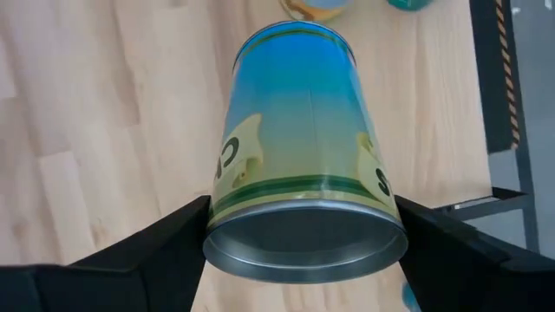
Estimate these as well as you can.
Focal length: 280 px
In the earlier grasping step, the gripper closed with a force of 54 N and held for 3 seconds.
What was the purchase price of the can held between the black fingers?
Cannot be determined from the photo.
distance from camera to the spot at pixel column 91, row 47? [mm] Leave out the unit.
355
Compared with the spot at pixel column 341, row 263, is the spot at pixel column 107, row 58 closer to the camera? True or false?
false
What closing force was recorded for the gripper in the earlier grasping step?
The recorded closing force was 54 N.
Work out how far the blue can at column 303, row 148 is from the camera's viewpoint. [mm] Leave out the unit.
84
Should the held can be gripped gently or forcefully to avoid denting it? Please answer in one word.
Gently
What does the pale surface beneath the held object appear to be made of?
The surface appears to be made of wood or a wood-effect laminate.
